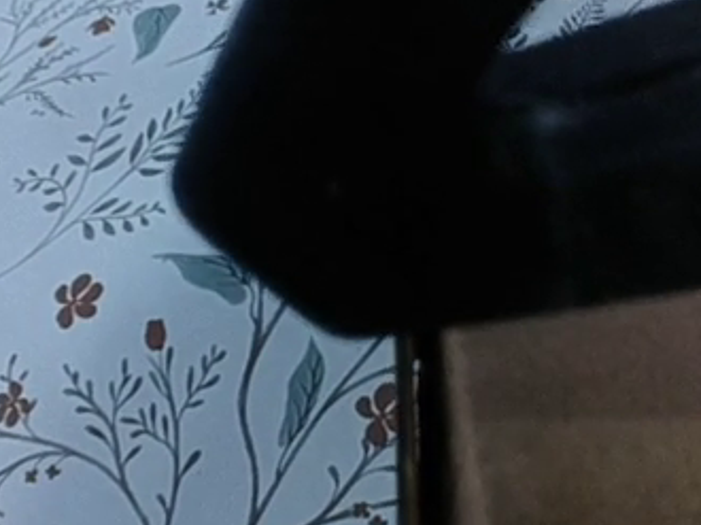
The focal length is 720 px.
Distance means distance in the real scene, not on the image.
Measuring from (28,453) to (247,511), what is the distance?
6.3cm

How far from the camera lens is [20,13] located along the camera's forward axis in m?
0.289

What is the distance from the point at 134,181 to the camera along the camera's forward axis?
224 millimetres

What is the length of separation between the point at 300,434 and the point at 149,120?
12.5cm

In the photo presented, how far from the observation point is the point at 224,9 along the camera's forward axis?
0.877 feet

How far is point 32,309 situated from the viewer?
20.2 cm

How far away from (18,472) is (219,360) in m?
0.064

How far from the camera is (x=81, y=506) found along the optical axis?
6.61 inches

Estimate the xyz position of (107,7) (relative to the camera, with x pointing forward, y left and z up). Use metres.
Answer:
(0.281, 0.104, 0.105)

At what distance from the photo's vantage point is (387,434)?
17.1 cm

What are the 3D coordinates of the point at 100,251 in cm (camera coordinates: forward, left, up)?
(21.0, 7.5, 0.3)

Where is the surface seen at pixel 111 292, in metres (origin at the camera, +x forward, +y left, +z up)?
(0.202, 0.069, -0.009)

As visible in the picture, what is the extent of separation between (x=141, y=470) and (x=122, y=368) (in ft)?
0.097

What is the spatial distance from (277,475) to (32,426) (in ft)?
0.230

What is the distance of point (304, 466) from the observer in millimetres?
168

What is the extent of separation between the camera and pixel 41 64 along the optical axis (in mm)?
265

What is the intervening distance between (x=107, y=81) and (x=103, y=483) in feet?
0.489

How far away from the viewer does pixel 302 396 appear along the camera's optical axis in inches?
7.00
